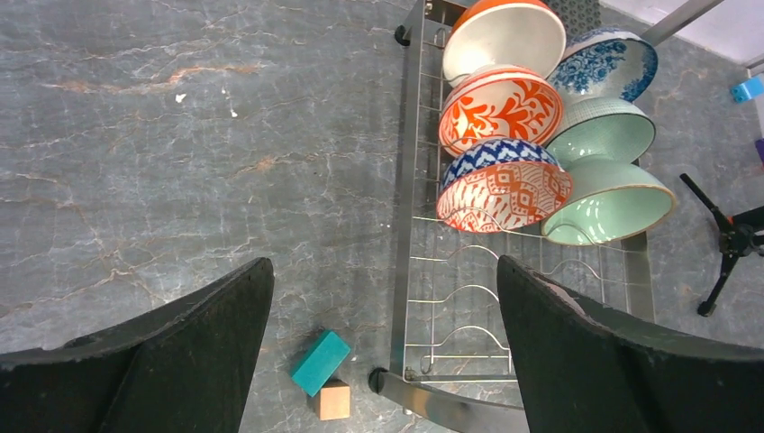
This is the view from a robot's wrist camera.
<question>To hold on to the pale green bowl at pixel <622, 200> for as long as possible while panning, which way should the camera go, right or left?</question>
<answer>right</answer>
<question>With columns numbered from the right edge, is the column shift that would bring the pale green bowl at pixel <622, 200> to the centre negative or positive?</question>
<answer>positive</answer>
